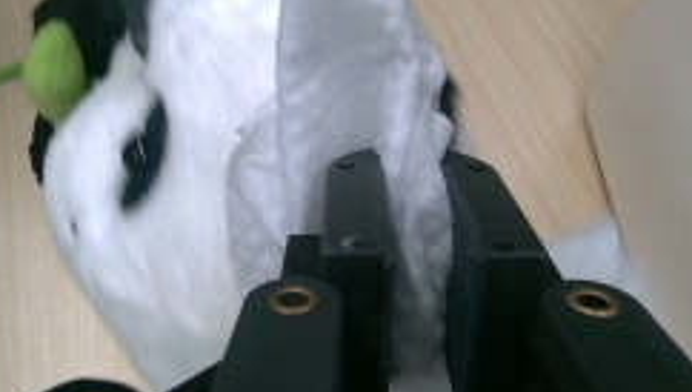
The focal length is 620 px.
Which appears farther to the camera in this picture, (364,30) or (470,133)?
(470,133)

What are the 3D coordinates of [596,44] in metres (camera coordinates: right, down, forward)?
(0.160, -0.098, 0.394)

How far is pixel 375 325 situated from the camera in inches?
2.88

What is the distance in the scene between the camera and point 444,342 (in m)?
0.087

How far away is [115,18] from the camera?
6.23 inches

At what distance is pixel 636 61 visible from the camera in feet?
0.957

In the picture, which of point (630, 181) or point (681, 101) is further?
point (630, 181)

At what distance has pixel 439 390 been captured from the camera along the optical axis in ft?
0.289

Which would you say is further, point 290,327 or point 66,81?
point 66,81

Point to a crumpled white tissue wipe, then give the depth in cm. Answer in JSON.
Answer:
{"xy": [352, 61], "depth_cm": 9.0}

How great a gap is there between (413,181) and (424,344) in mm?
23

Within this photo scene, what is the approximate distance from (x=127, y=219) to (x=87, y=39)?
58 mm

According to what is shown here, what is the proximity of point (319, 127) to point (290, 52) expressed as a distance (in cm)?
1.1

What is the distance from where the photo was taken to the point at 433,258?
0.283 ft

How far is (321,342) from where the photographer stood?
61 mm

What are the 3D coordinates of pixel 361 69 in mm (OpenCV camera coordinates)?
(2, -19, 91)

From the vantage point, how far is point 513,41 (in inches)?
15.36
